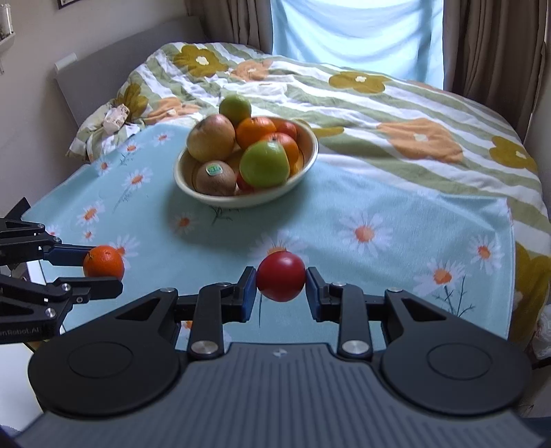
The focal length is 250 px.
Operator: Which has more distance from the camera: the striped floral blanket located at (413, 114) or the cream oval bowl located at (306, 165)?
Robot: striped floral blanket
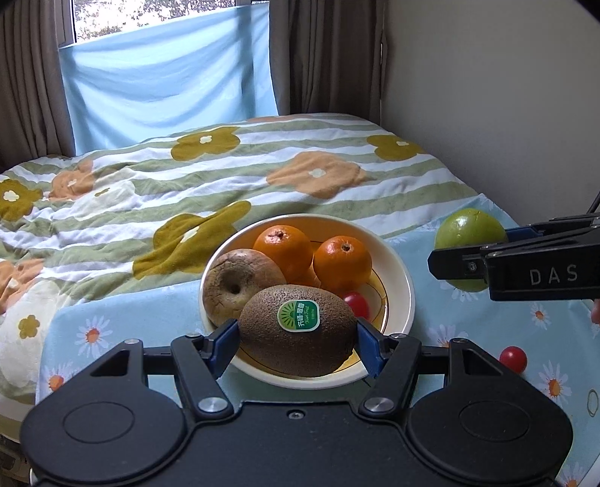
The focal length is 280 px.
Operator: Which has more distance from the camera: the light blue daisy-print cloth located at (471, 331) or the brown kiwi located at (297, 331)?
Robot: light blue daisy-print cloth
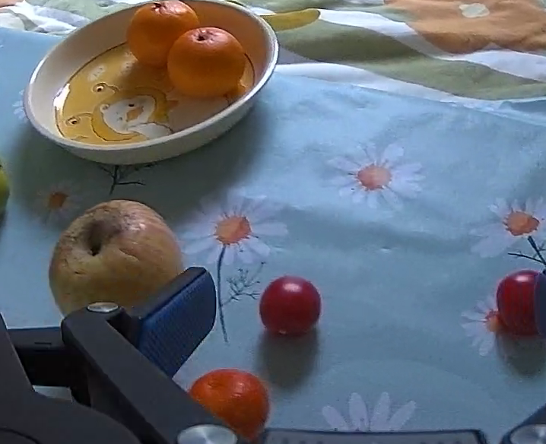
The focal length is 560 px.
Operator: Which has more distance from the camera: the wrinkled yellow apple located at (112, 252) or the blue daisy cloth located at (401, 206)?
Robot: blue daisy cloth
